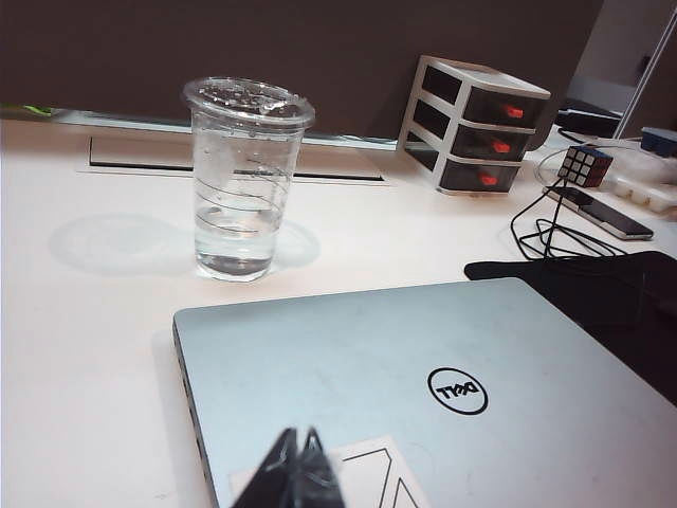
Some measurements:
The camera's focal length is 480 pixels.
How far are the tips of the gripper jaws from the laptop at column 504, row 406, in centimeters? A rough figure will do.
25 cm
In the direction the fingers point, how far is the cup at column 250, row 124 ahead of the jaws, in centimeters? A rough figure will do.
26 cm
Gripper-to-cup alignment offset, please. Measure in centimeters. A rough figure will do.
left 6 cm; up 0 cm
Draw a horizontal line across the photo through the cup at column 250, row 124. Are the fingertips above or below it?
below
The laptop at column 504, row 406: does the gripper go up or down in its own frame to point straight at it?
down
